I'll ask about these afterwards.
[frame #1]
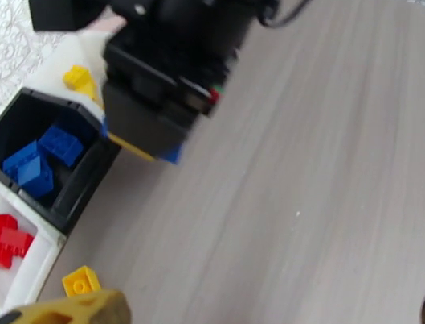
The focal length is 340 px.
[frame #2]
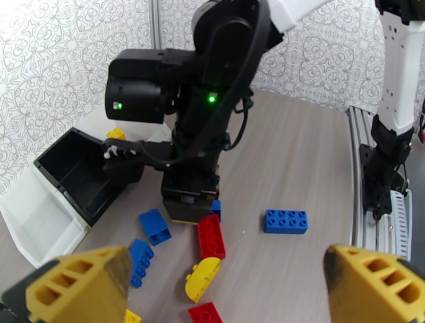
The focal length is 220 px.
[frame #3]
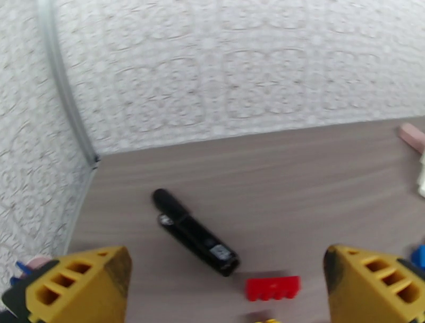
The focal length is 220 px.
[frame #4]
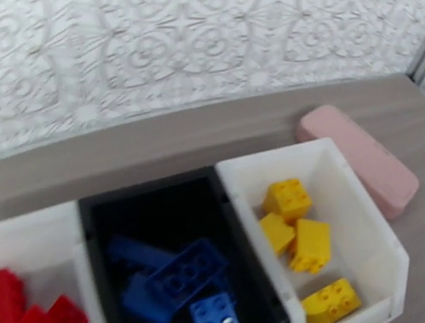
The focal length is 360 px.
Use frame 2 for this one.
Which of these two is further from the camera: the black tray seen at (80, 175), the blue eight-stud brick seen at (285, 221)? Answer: The black tray is deeper.
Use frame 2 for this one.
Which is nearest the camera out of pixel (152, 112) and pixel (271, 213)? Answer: Pixel (152, 112) is closer to the camera.
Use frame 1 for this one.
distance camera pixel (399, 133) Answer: It's about 32.9cm away.
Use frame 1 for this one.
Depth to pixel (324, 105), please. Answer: 37.1cm, roughly.
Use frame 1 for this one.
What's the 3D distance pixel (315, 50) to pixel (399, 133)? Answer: They're about 17.0cm apart.
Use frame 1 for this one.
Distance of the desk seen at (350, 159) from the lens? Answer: I'd estimate 32.4cm.
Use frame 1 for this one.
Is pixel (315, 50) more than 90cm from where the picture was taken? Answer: nope
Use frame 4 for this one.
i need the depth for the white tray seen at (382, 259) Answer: It's about 28.0cm away.
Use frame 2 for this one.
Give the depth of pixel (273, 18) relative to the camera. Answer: 14.5cm.
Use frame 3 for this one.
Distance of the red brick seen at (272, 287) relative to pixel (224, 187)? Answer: roughly 20.9cm
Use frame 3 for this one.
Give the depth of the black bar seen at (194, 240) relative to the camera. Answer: I'd say 26.5cm.
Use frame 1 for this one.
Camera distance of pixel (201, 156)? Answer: Close to 36.3cm.
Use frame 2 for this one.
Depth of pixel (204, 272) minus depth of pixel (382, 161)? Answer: About -10.3cm.
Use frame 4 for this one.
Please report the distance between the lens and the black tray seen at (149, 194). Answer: It's about 28.0cm away.
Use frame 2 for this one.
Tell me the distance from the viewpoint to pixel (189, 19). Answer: Around 66.4cm.
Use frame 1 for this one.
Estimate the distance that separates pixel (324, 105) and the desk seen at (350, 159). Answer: Around 7.9cm, point to point.
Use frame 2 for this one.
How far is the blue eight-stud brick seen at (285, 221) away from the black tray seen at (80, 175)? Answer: About 39.4cm apart.
